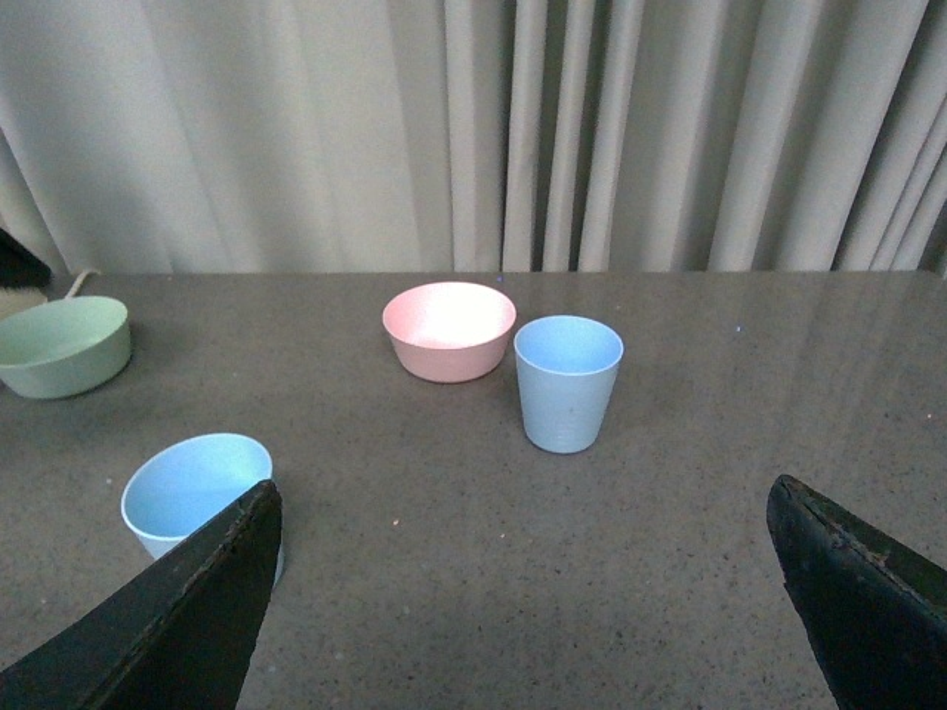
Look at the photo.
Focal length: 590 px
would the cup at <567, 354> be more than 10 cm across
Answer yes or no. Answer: No
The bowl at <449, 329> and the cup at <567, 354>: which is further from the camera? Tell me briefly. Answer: the bowl
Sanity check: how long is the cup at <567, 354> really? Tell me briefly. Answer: 10.4 cm end to end.
